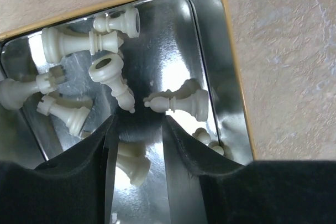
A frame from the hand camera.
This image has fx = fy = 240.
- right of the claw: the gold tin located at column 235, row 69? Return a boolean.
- true
